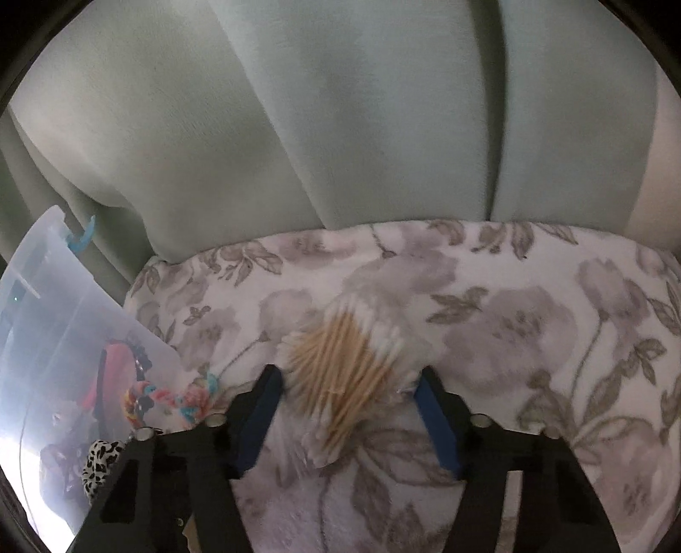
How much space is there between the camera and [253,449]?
0.076 meters

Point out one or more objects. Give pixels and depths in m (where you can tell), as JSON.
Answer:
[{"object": "floral blanket", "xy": [532, 340], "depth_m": 0.106}, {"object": "container", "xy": [51, 306]}]

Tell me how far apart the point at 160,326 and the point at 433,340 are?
10.36 inches

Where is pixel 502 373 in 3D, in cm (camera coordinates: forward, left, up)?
(10.5, -7.5, -3.5)

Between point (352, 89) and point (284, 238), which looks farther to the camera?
point (284, 238)

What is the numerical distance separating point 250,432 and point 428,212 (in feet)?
0.492

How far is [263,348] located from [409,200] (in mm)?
130

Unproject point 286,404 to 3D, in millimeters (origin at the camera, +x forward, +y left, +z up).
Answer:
(120, 29, -51)

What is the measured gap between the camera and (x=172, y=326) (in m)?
0.221

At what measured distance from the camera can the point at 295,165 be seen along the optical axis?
13.5cm

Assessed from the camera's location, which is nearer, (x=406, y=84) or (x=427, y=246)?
(x=406, y=84)

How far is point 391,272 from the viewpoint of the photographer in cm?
15.9

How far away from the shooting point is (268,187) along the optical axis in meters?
0.166

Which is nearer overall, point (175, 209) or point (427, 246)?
point (427, 246)

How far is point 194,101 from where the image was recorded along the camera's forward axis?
103mm

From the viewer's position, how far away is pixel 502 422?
0.302ft

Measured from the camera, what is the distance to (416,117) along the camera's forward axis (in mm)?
92

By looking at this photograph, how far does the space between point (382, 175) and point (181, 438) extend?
0.150 m
